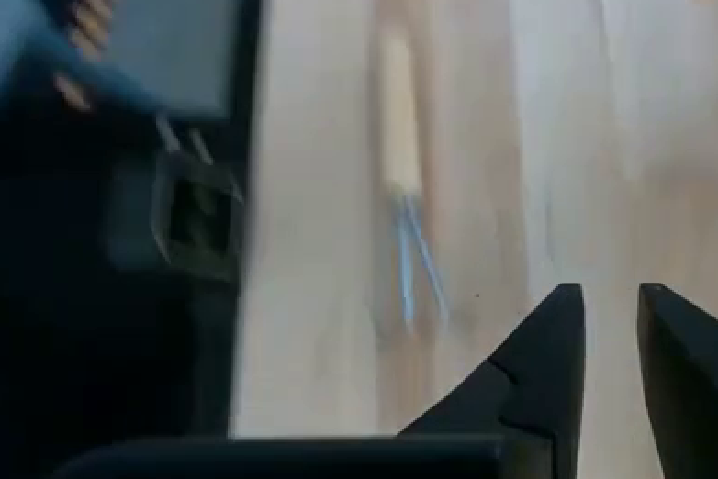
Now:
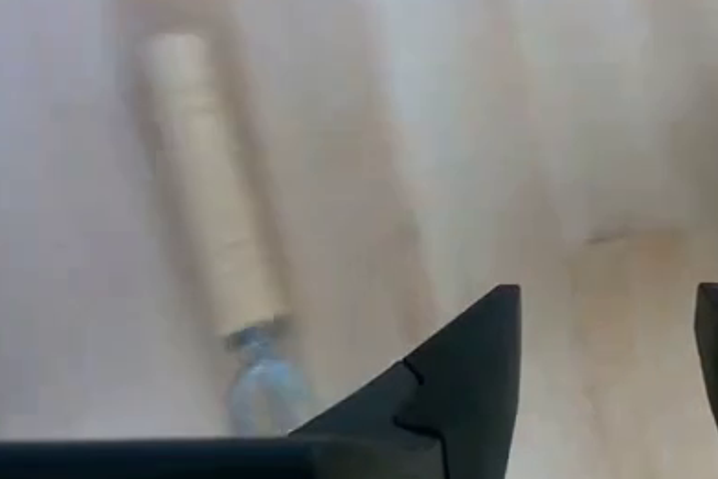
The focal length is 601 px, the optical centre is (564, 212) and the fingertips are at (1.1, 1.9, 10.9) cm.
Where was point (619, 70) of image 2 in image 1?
[682, 60]
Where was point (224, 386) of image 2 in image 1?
[383, 229]
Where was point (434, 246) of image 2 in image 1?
[530, 167]
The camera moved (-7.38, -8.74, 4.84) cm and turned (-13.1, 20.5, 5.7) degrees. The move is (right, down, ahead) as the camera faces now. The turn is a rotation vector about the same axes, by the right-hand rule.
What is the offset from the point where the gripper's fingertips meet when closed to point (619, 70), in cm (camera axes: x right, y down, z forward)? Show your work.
In image 1: (682, 60)
Lens distortion: small
Without the rotation = (682, 60) rotated by (13.1, -20.5, -5.7) degrees = (440, -100)
Parallax in x = 440 − 619 = -179 px
Pixels from centre = 440 − 564 = -124 px
Depth = (focal length × move right − pixels from centre × move ahead) / parallax = (601 × (-7.38) − (-124) × 4.84) / (-179) = (-4435.38 − (-600.16)) / (-179) = -3835.22 / (-179) = 21.4 cm
Right of the camera = (x − centre x) × depth / focal length = (619 − 564) × 21.4 / 601 = 2.0 cm
Down from the camera = (y − centre y) × depth / focal length = (70 − 212) × 21.4 / 601 = -5.1 cm
Offset = (right, down, depth) − fingertips = (2.0, -5.1, 21.4) − (1.1, 1.9, 10.9) = (0.9, -7.0, 10.5) cm
Is that point where the fingertips would close? no
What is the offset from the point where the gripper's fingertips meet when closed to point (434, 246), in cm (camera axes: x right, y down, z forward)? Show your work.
In image 1: (530, 167)
Lens distortion: small
Without the rotation = (530, 167) rotated by (13.1, -20.5, -5.7) degrees = (279, 27)
Parallax in y = 27 − 246 = -219 px
Pixels from centre = 27 − 212 = -185 px
Depth = (focal length × move down − pixels from centre × move ahead) / parallax = (601 × (-8.74) − (-185) × 4.84) / (-219) = (-5252.74 − (-895.4)) / (-219) = -4357.34 / (-219) = 19.9 cm
Right of the camera = (x − centre x) × depth / focal length = (434 − 564) × 19.9 / 601 = -4.3 cm
Down from the camera = (y − centre y) × depth / focal length = (246 − 212) × 19.9 / 601 = 1.1 cm
Offset = (right, down, depth) − fingertips = (-4.3, 1.1, 19.9) − (1.1, 1.9, 10.9) = (-5.4, -0.8, 9.0) cm
Is that point where the fingertips would close? no
